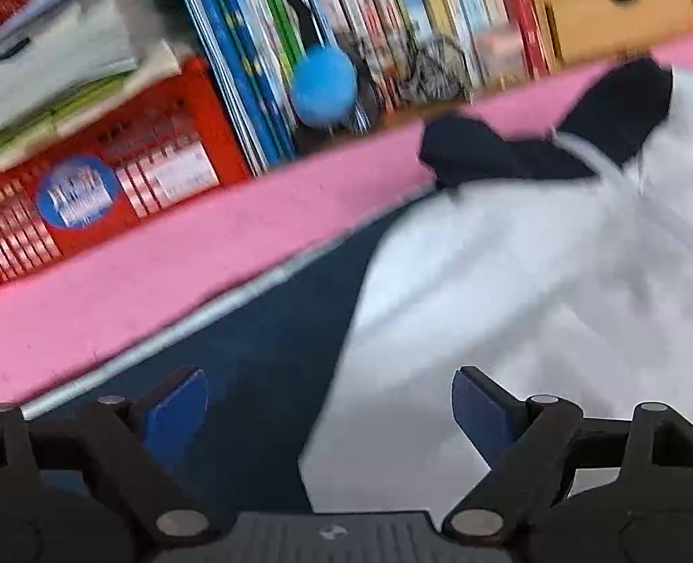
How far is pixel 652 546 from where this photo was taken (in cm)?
5.0

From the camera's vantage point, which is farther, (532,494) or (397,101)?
(397,101)

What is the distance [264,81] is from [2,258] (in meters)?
0.353

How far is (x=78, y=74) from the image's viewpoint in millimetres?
348

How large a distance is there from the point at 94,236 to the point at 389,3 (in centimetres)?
39.3

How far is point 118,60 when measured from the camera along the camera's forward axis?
34.5 cm

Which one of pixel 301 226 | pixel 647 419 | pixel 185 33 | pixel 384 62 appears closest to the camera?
pixel 647 419

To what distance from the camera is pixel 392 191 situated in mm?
344

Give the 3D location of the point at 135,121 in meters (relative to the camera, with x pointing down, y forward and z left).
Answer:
(-0.151, 0.431, 0.200)

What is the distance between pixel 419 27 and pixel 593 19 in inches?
7.83

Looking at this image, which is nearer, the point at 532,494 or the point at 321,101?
the point at 532,494

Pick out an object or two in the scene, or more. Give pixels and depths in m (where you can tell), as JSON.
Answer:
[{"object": "navy collar", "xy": [524, 160]}, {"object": "navy sleeve", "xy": [260, 357]}, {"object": "red crate", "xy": [86, 195], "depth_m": 0.457}, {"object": "white zip jacket", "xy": [635, 289]}]

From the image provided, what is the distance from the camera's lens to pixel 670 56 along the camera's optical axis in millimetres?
421

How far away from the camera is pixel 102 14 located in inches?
13.05

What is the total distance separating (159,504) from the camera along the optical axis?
6.4 centimetres

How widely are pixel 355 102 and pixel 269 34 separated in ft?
0.354

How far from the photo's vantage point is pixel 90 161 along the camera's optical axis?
1.454 feet

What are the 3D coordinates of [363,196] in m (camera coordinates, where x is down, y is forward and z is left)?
(-0.060, 0.354, -0.012)
